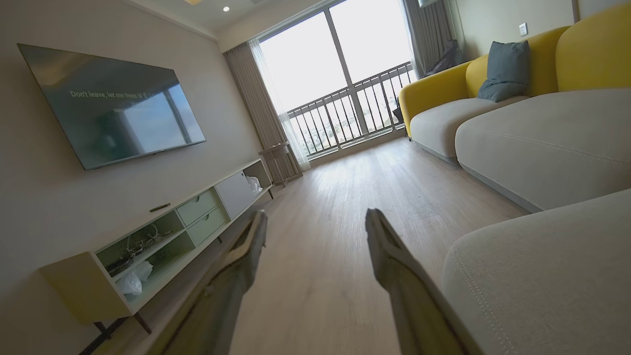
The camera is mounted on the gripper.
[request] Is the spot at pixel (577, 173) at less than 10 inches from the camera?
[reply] No
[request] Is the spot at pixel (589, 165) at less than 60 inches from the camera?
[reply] Yes
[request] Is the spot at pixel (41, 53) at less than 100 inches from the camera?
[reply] Yes
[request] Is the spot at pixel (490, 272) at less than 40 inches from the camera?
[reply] Yes
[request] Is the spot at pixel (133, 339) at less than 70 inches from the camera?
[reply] Yes
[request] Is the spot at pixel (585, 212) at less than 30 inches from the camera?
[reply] Yes
